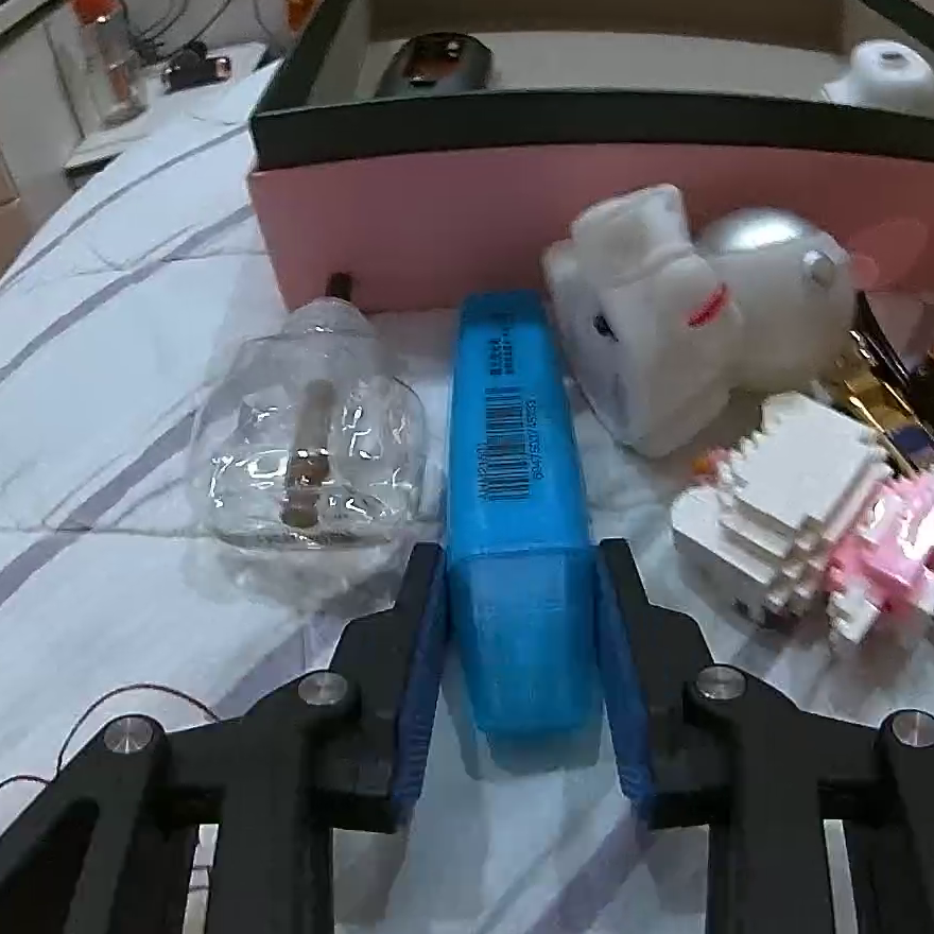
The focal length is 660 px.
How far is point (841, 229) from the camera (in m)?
0.16
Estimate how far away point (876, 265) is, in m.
0.17
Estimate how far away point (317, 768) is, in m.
0.07
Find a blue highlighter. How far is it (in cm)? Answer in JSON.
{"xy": [519, 551], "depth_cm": 10.8}
